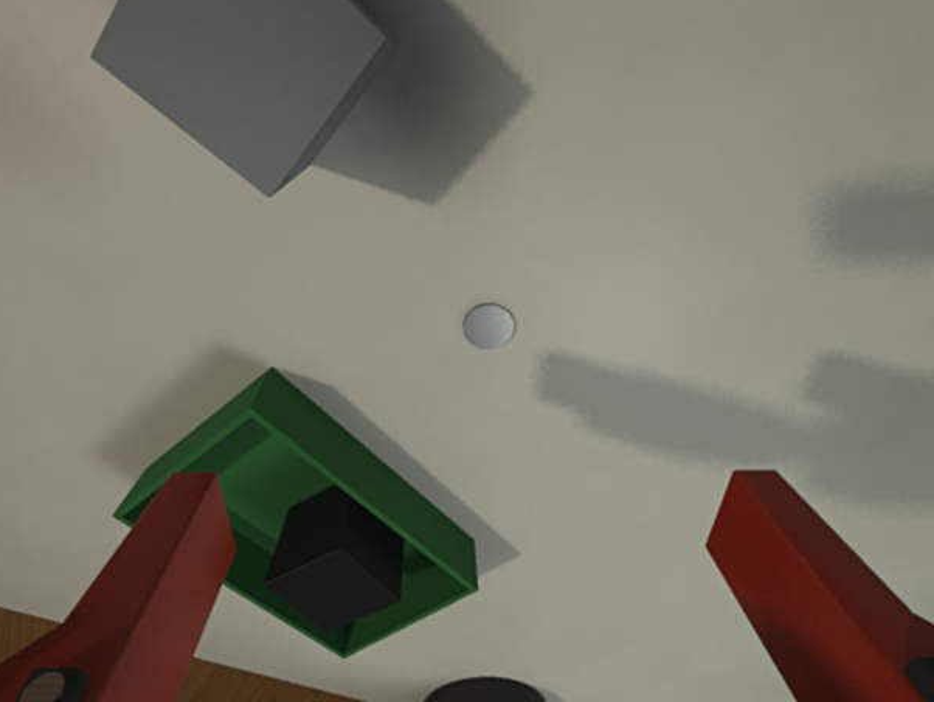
<question>Would you say the cube at [335, 561] is less than 7 inches from the gripper's fingertips?</question>
<answer>Yep</answer>
<question>To center the block at [245, 56] on the gripper's axis, what sideways and vertical motion is required (inches)? Round it. Just the number. Count left and down as positive.</question>
<answer>+2, -3</answer>
<question>Is the tray at [287, 482] less than 4 inches from the gripper's fingertips?</question>
<answer>Nope</answer>
<question>Which way should the end effector shift to line up with the coin at [487, 326], left or right?</question>
<answer>right</answer>
<question>lateral delta fingertips to the spot at [824, 280]
Measure in inches. Round it. Just the number. Count left as positive.</question>
<answer>-6</answer>
<question>Left of the end effector or right of it, where's the spot at [841, 508]?</question>
<answer>right</answer>
<question>what's the forward distance to the coin at [487, 326] from the fingertips along the gripper's axis
Measure in inches. Round it. Just the number.</question>
<answer>4</answer>
